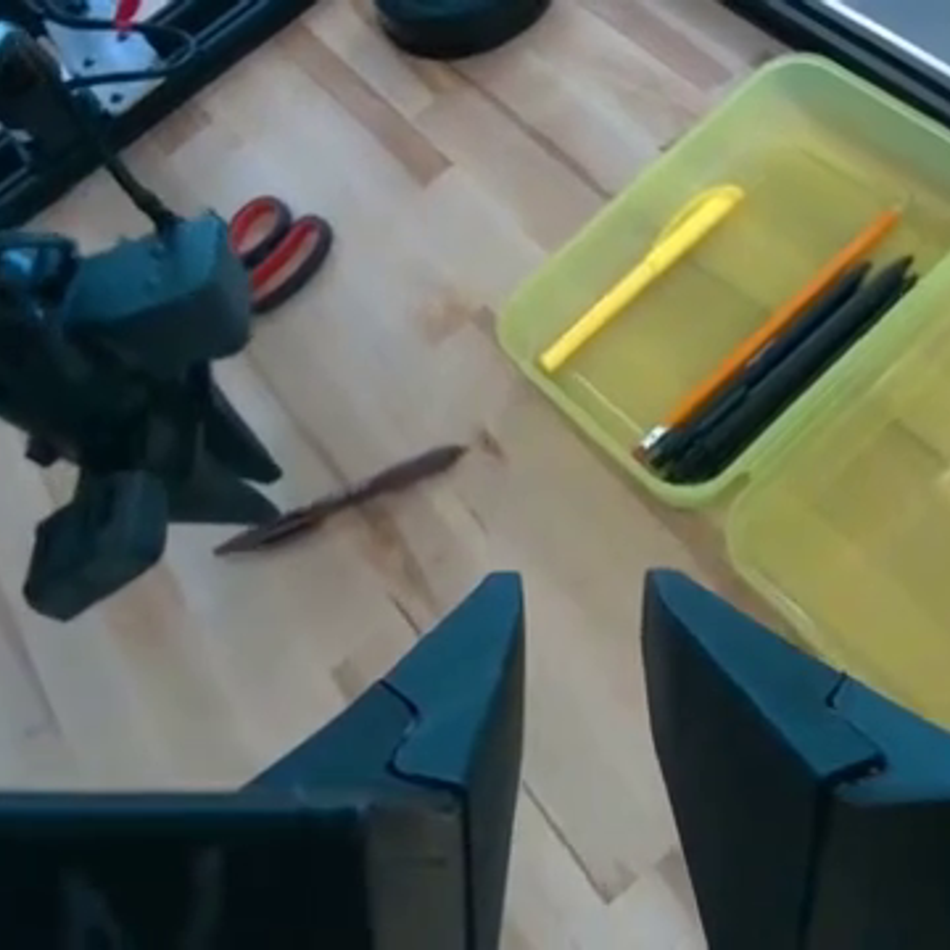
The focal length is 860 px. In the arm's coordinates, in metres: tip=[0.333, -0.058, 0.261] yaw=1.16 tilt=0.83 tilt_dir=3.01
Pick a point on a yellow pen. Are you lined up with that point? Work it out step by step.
Yellow pen: pixel (642, 273)
Going straight down, the gripper lands at: (743, 786)
Error right in the picture ≈ -0.023 m
Error up in the picture ≈ 0.243 m
Picture right, in the arm's axes = (cos(yaw), sin(yaw)) = (cos(1.16), sin(1.16)) = (0.399, 0.917)
Picture up, in the arm's axes = (-sin(yaw), cos(yaw)) = (-0.917, 0.399)
Move = error right · picture right + error up · picture up = -0.023 · (0.399, 0.917) + 0.243 · (-0.917, 0.399) = (-0.232, 0.076) m
Target = tip + move = (0.333, -0.058) + (-0.232, 0.076) = (0.101, 0.018) m
Distance to move = √((-0.232)² + 0.076²) = 0.244 m
Lined up (within 0.02 m)? 0.244 ≥ 0.02, so no
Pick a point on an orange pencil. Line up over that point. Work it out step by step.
Orange pencil: pixel (800, 296)
Going straight down, the gripper lands at: (743, 786)
Error right in the picture ≈ 0.051 m
Error up in the picture ≈ 0.221 m
Picture right, in the arm's axes = (cos(yaw), sin(yaw)) = (cos(1.16), sin(1.16)) = (0.399, 0.917)
Picture up, in the arm's axes = (-sin(yaw), cos(yaw)) = (-0.917, 0.399)
Move = error right · picture right + error up · picture up = 0.051 · (0.399, 0.917) + 0.221 · (-0.917, 0.399) = (-0.182, 0.135) m
Target = tip + move = (0.333, -0.058) + (-0.182, 0.135) = (0.151, 0.077) m
Distance to move = √((-0.182)² + 0.135²) = 0.227 m
Lined up to begin with (within 0.02 m)? 0.227 ≥ 0.02, so no
